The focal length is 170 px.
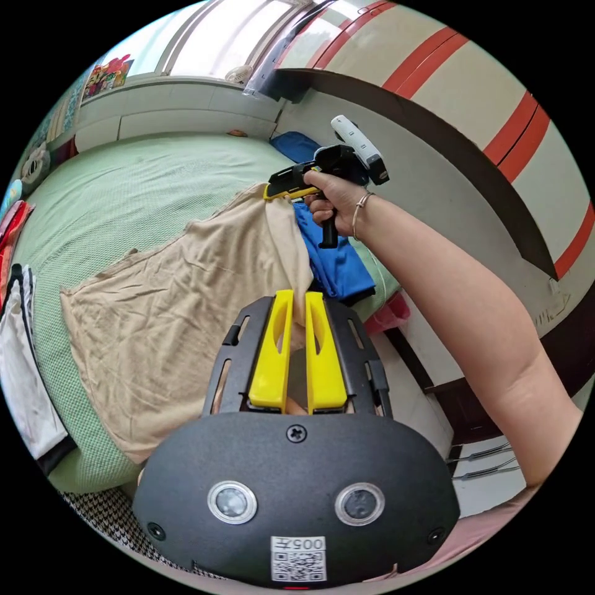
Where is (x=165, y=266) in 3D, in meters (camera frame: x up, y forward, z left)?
(0.073, 0.290, 0.277)

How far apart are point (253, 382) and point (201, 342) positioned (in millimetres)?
245

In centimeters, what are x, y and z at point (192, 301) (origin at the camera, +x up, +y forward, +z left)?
(0.1, 28.2, 19.6)

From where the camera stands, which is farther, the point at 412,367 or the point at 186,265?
the point at 412,367

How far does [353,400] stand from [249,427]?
0.137ft

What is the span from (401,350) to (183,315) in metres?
1.521

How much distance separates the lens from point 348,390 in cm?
6.6

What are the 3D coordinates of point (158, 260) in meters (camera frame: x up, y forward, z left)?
(0.086, 0.289, 0.297)

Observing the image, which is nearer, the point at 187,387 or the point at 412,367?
the point at 187,387

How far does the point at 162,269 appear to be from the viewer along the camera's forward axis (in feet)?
0.934

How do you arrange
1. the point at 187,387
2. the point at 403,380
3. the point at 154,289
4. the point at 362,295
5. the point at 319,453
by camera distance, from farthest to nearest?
1. the point at 403,380
2. the point at 362,295
3. the point at 154,289
4. the point at 187,387
5. the point at 319,453

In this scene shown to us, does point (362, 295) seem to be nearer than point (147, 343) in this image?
No

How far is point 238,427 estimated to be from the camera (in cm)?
4.7

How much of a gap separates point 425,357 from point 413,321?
36.0 cm

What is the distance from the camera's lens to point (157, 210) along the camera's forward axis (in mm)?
337

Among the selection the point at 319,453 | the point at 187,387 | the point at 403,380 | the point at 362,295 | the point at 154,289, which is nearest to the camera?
the point at 319,453

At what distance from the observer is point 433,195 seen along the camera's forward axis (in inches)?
30.24

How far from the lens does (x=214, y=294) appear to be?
30.2 centimetres

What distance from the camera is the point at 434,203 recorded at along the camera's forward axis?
789 millimetres

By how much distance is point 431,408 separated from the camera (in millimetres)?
1177

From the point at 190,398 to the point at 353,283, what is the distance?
0.401 metres

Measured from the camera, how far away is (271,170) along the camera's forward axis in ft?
2.487

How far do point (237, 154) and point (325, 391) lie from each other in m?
1.174
